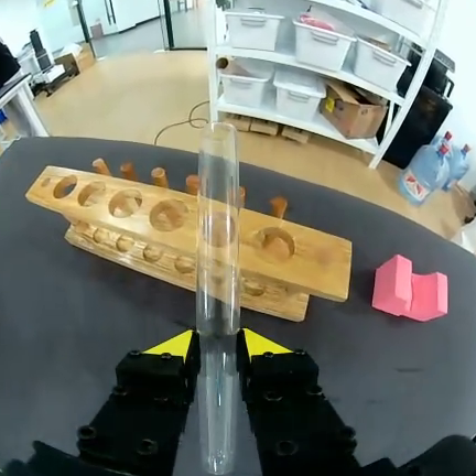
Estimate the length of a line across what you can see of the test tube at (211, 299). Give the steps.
True span ≈ 1.9 cm
Opposite edges: (196, 299), (238, 299)
Span in the image = 238 - 196 = 42 px
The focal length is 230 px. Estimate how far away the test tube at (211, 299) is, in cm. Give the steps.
Depth = focal length × true span / span in the image = 230 × 1.9 / 42 = 10.4 cm
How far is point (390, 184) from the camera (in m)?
1.245
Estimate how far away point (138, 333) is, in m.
0.177
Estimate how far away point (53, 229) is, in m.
0.219
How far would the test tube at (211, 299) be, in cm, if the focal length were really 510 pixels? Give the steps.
Depth = focal length × true span / span in the image = 510 × 1.9 / 42 = 23.1 cm
